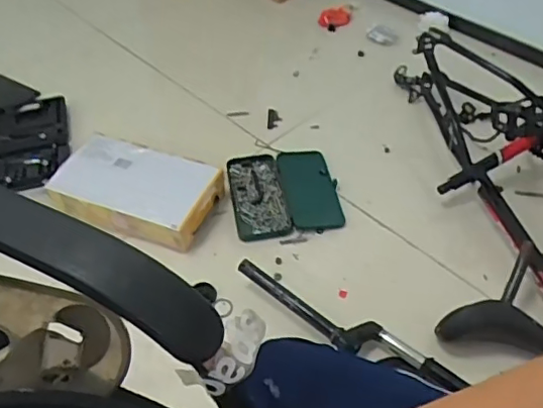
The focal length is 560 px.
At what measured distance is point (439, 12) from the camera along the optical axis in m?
1.736

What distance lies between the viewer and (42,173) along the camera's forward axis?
1369 millimetres

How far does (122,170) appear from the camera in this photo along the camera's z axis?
127.2cm

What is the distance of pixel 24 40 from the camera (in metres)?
1.676

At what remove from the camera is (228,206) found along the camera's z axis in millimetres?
1306

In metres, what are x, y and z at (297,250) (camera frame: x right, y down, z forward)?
(0.055, 0.101, 1.216)

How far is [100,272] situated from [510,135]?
1089 mm

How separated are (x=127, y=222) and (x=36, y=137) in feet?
1.465

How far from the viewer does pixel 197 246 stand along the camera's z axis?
1203 millimetres

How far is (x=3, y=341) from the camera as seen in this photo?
442 mm

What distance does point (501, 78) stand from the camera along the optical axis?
1.337 m

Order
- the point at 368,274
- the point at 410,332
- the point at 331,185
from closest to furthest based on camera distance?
1. the point at 410,332
2. the point at 368,274
3. the point at 331,185

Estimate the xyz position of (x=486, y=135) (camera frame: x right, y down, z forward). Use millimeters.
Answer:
(530, -168, 1388)

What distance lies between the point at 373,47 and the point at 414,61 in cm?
18.7

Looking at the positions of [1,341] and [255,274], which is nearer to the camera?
[1,341]

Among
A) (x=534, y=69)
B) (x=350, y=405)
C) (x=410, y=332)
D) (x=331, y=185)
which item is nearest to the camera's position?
(x=350, y=405)

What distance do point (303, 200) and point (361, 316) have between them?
1.029 feet

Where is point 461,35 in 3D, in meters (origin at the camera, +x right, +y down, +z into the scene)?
(0.574, -0.507, 1.701)

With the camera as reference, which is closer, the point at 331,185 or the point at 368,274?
the point at 368,274

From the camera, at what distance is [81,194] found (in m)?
1.260

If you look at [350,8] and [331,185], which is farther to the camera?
[350,8]

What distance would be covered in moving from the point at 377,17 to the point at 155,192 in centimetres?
92.9

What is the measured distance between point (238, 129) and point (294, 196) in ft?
0.920
